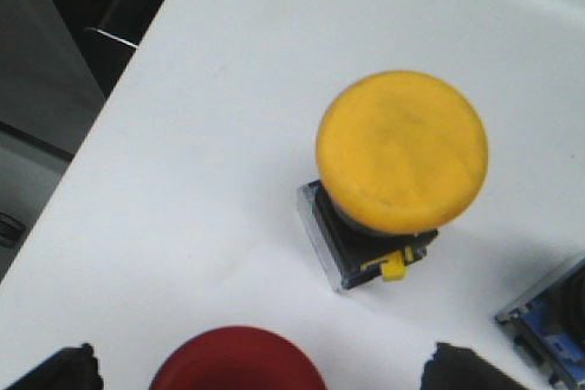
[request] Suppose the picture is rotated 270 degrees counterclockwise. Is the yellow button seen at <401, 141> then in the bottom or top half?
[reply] bottom
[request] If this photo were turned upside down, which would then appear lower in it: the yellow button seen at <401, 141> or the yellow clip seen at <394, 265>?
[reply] the yellow button
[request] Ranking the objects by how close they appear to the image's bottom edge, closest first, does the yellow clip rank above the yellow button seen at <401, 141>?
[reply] yes
